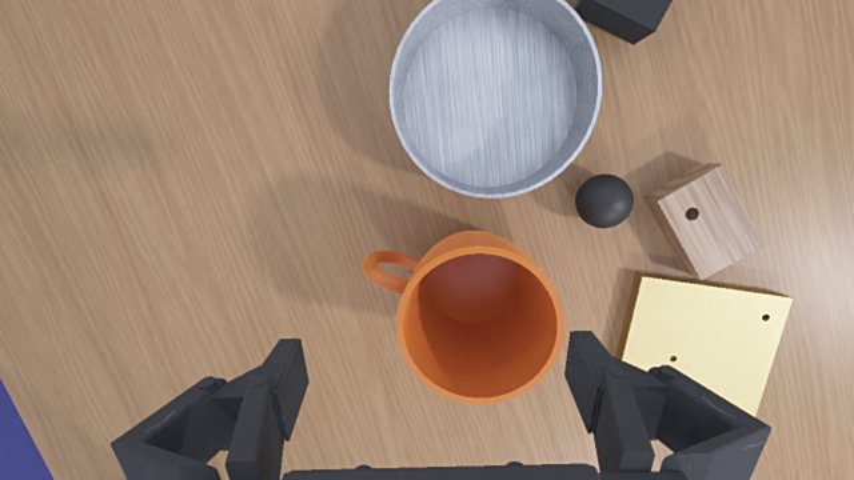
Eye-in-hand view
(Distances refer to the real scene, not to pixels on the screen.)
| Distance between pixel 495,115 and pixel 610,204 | 10.5 cm |
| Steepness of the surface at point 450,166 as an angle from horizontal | 0 deg |
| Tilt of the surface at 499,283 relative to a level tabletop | 0 deg |
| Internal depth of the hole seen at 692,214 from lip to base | 1.1 cm |
